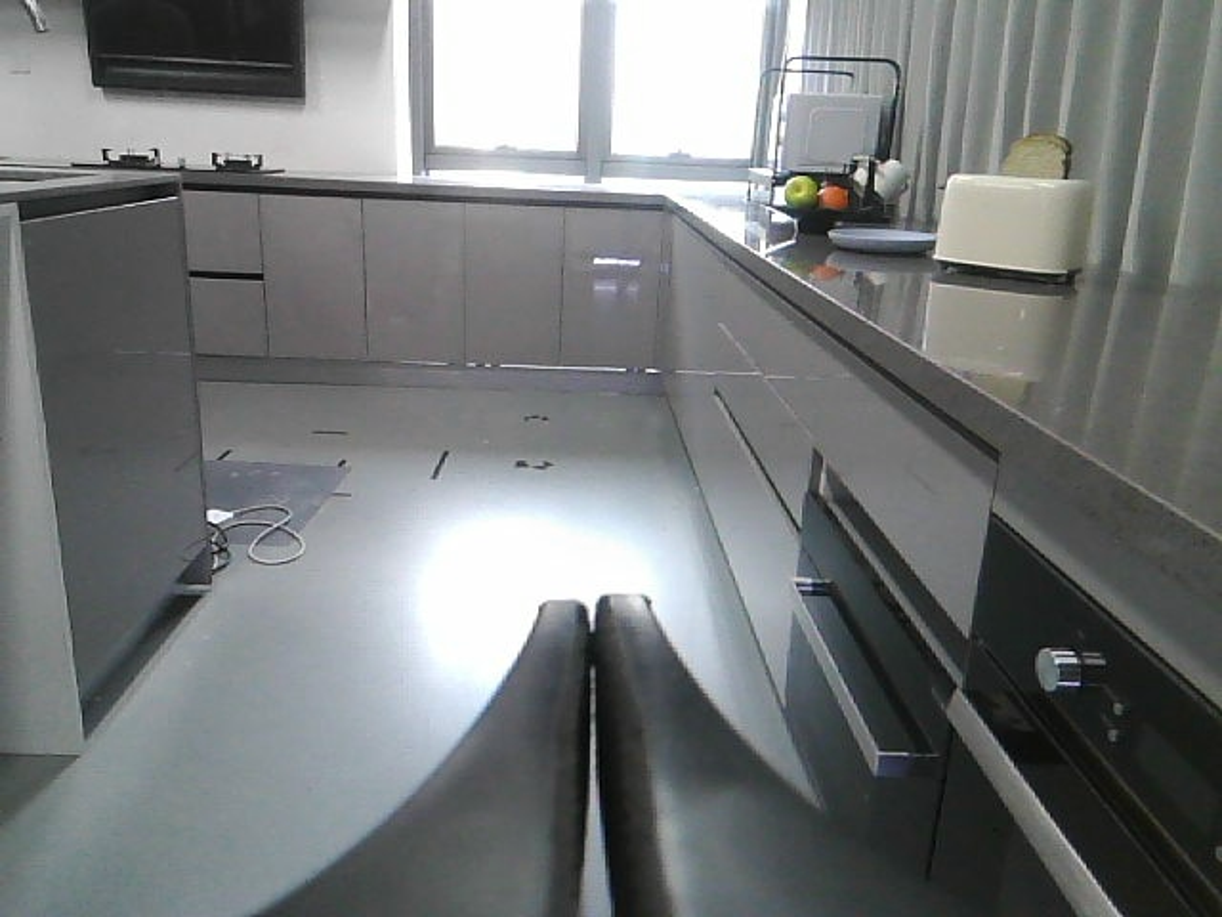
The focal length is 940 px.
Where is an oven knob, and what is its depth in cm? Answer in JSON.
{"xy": [1062, 669], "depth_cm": 68.0}
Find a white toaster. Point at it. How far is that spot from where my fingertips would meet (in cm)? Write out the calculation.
Where the fingertips would meet: at (591, 653), depth: about 12.0 cm
White toaster: at (1007, 224), depth: about 150.7 cm
Ahead = object depth - fingertip depth = 150.7 - 12.0 = 138.7 cm
Right of the fingertips: about 66.0 cm
Down from the fingertips: about -33.5 cm
Straight-line distance = sqrt(ahead^2 + right^2 + down^2) = sqrt(138.7^2 + 66.0^2 + (-33.5)^2) = 157.2 cm
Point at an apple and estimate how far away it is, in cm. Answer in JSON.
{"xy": [799, 190], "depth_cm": 220.9}
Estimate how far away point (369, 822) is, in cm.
142.9
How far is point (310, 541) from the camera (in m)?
2.416
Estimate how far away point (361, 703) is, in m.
1.727
